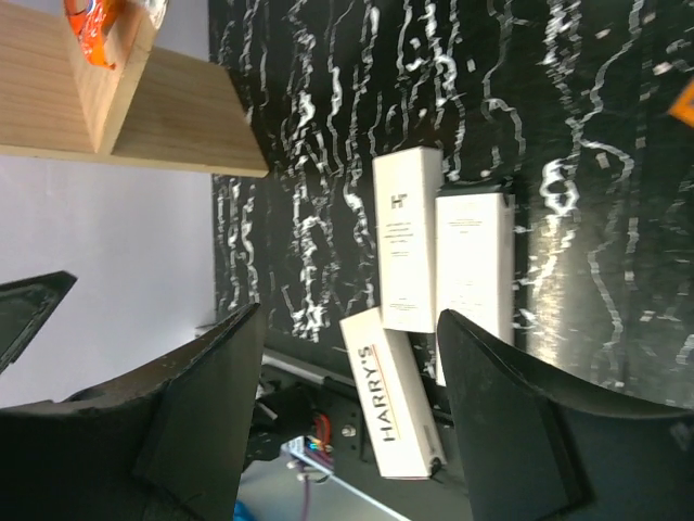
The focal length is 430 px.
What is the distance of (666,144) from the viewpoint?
11.00 inches

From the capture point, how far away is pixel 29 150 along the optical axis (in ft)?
1.28

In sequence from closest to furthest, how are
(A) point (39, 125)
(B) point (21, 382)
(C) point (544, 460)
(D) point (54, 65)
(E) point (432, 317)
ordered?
(C) point (544, 460)
(E) point (432, 317)
(A) point (39, 125)
(D) point (54, 65)
(B) point (21, 382)

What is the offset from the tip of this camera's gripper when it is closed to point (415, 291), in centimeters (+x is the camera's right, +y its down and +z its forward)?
(6.0, 0.4, 23.6)

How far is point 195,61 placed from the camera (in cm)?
60.4

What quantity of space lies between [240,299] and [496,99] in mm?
462

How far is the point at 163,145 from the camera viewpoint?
0.48 m

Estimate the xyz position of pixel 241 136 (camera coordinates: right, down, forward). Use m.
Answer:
(-0.151, -0.177, 0.581)

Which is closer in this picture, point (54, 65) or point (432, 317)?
point (432, 317)

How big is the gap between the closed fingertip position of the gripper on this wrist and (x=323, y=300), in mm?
377

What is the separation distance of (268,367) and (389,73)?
415 mm

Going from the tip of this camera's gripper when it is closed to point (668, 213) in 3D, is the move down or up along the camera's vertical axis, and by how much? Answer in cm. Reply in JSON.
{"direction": "up", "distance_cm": 5.4}

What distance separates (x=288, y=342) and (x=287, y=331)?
1.7cm

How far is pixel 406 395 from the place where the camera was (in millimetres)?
409

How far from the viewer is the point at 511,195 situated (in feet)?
1.13

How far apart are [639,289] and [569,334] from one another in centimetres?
6.0

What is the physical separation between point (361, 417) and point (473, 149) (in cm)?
31.3

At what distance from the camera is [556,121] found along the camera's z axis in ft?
1.07

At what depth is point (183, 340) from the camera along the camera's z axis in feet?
2.48

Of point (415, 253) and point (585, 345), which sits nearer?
point (585, 345)

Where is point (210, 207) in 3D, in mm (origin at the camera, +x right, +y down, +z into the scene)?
(-231, -94, 698)

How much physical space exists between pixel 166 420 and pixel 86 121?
0.47 metres

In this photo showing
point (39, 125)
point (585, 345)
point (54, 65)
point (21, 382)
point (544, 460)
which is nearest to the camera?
point (544, 460)

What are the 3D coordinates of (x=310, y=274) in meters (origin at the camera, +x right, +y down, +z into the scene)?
(-0.051, 0.011, 0.537)

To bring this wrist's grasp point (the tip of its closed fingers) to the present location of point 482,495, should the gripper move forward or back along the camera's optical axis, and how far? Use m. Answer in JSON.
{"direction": "back", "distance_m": 0.052}

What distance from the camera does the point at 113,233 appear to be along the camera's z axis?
652 mm
